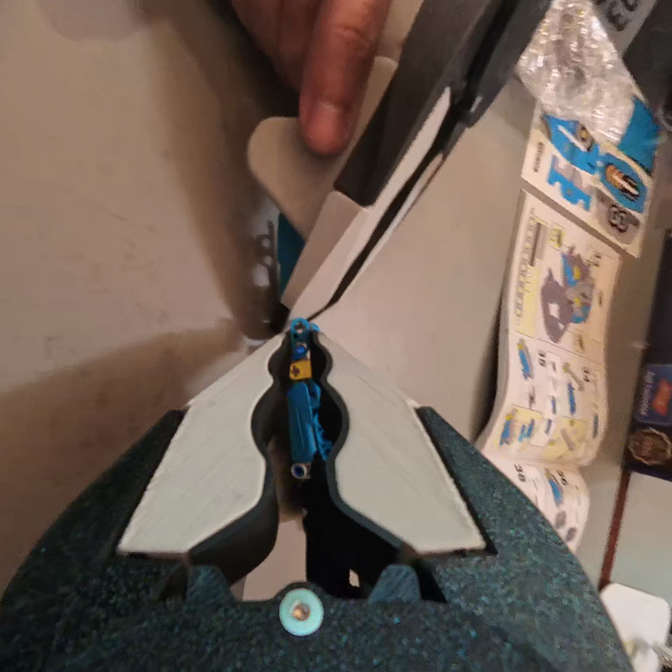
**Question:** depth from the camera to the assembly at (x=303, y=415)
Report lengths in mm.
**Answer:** approx. 147mm

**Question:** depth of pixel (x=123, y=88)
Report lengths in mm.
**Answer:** approx. 155mm

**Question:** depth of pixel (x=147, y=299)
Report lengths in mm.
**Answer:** approx. 155mm

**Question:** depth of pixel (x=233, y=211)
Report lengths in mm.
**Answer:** approx. 177mm

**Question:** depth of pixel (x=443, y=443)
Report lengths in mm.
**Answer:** approx. 85mm

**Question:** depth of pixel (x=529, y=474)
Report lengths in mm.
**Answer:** approx. 275mm

